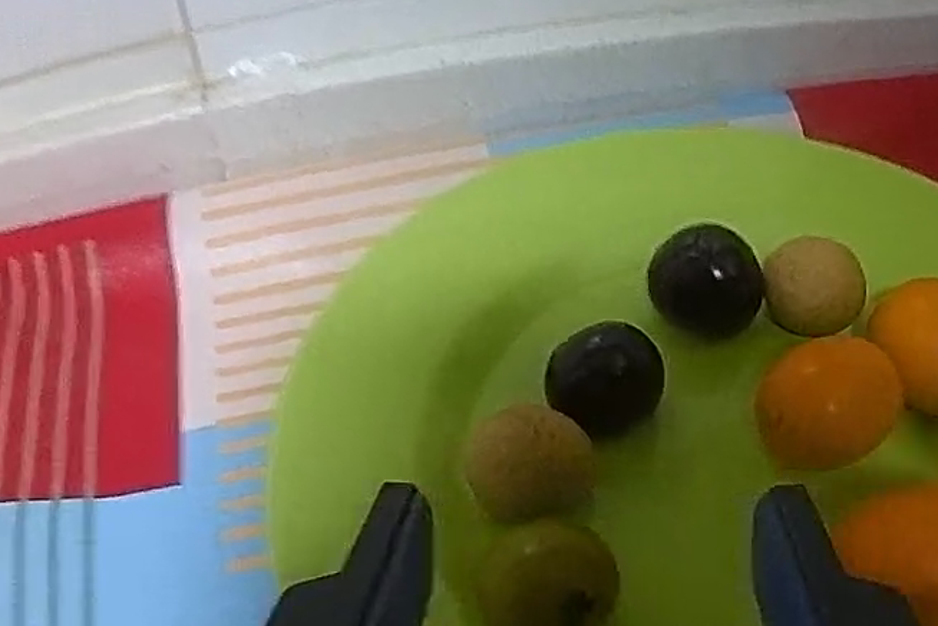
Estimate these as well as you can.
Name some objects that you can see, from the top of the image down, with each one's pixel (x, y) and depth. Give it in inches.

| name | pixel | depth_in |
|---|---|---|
| black round fruit | [704, 279] | 8.7 |
| brown round fruit | [815, 286] | 8.7 |
| black round fruit | [608, 378] | 7.8 |
| orange fruit | [828, 402] | 7.4 |
| brown round fruit | [521, 463] | 7.2 |

